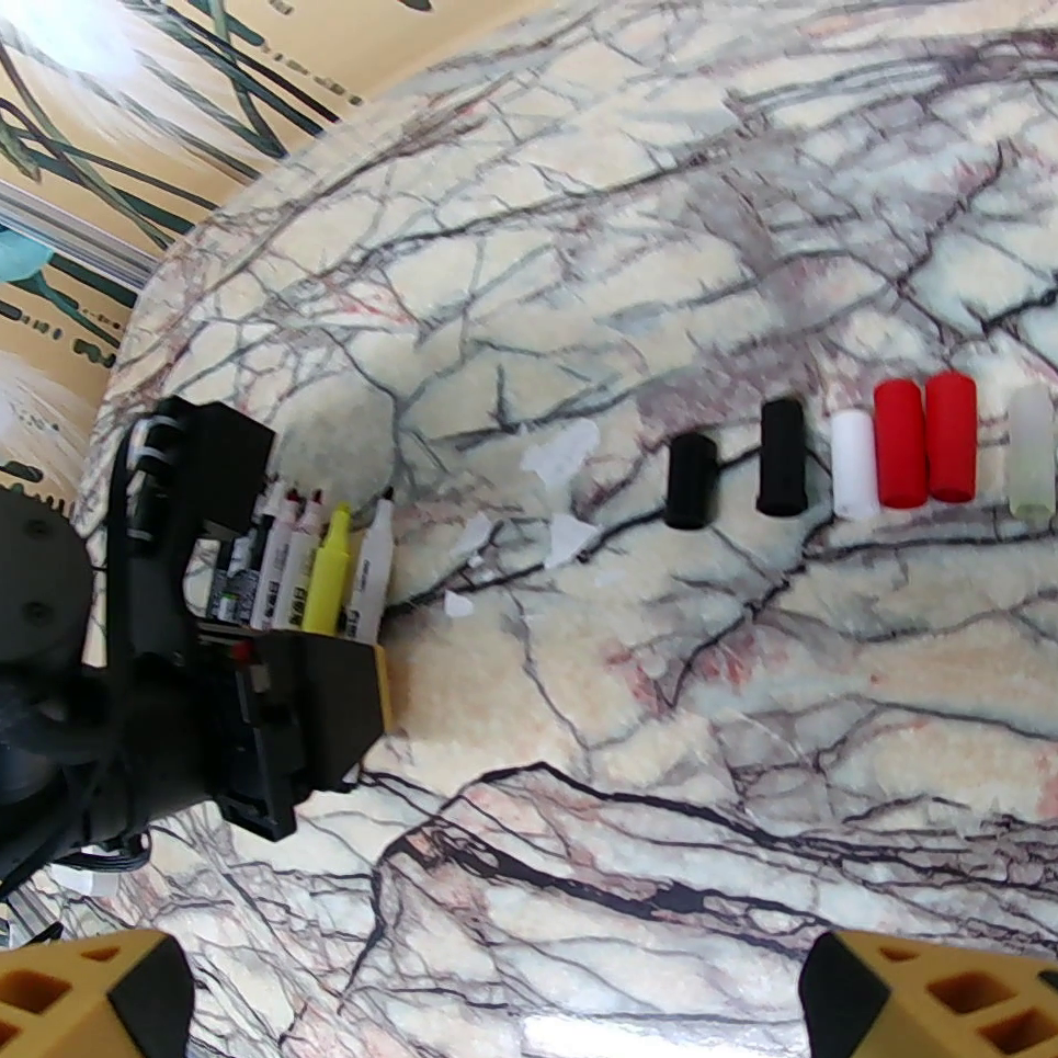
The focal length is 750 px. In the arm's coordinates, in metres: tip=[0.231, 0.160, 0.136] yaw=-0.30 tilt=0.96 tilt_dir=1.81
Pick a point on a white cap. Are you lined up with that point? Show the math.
White cap: pixel (852, 430)
Spot straight below the gripper: (790, 843)
Error right in the picture ~ 0.036 m
Error up in the picture ~ 0.120 m
Picture right, in the arm's axes = (cos(yaw), sin(yaw)) = (cos(-0.30), sin(-0.30)) = (0.955, -0.296)
Picture up, in the arm's axes = (-sin(yaw), cos(yaw)) = (0.296, 0.955)
Move = error right * picture right + error up * picture up = 0.036 * (0.955, -0.296) + 0.120 * (0.296, 0.955) = (0.070, 0.104) m
Goal = tip + move = (0.231, 0.160) + (0.070, 0.104) = (0.301, 0.264) m
Distance to move = sqrt(0.070**2 + 0.104**2) = 0.125 m
Lined up (within 0.02 m)? 0.125 >= 0.02, so no
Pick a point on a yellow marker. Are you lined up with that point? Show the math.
Yellow marker: pixel (331, 562)
Spot straight below the gripper: (790, 843)
Error right in the picture ~ -0.199 m
Error up in the picture ~ 0.126 m
Picture right, in the arm's axes = (cos(yaw), sin(yaw)) = (cos(-0.30), sin(-0.30)) = (0.955, -0.296)
Picture up, in the arm's axes = (-sin(yaw), cos(yaw)) = (0.296, 0.955)
Move = error right * picture right + error up * picture up = -0.199 * (0.955, -0.296) + 0.126 * (0.296, 0.955) = (-0.153, 0.179) m
Goal = tip + move = (0.231, 0.160) + (-0.153, 0.179) = (0.078, 0.339) m
Distance to move = sqrt((-0.153)**2 + 0.179**2) = 0.235 m
Lined up (within 0.02 m)? 0.235 >= 0.02, so no
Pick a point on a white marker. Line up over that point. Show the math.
White marker: pixel (272, 567)
Spot straight below the gripper: (790, 843)
Error right in the picture ~ -0.245 m
Error up in the picture ~ 0.132 m
Picture right, in the arm's axes = (cos(yaw), sin(yaw)) = (cos(-0.30), sin(-0.30)) = (0.955, -0.296)
Picture up, in the arm's axes = (-sin(yaw), cos(yaw)) = (0.296, 0.955)
Move = error right * picture right + error up * picture up = -0.245 * (0.955, -0.296) + 0.132 * (0.296, 0.955) = (-0.195, 0.199) m
Goal = tip + move = (0.231, 0.160) + (-0.195, 0.199) = (0.036, 0.359) m
Distance to move = sqrt((-0.195)**2 + 0.199**2) = 0.279 m
Lined up before moving (within 0.02 m)? 0.279 >= 0.02, so no
